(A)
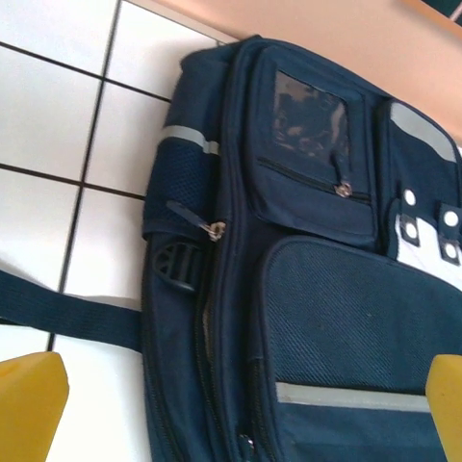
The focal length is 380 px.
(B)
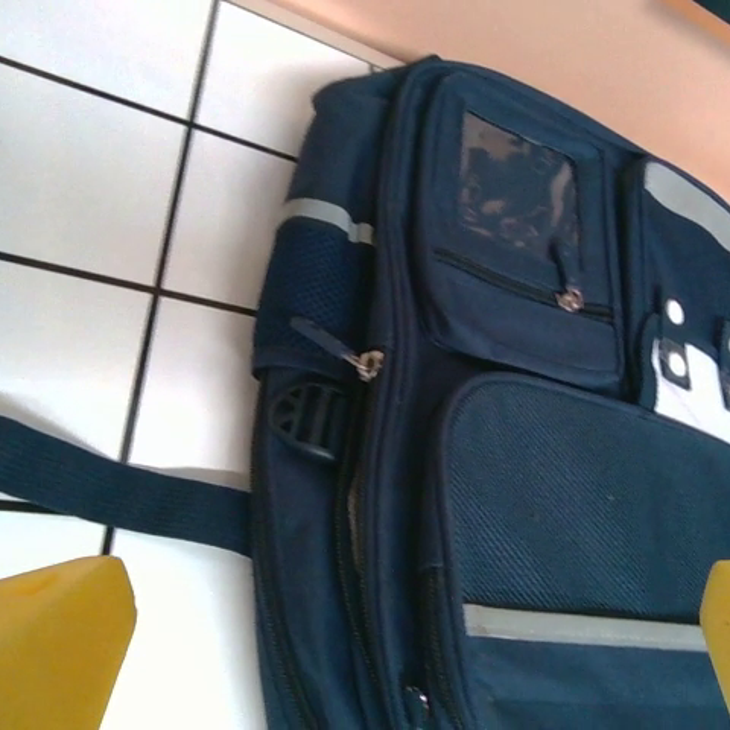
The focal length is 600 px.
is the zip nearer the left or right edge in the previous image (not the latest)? right
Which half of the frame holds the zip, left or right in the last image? right
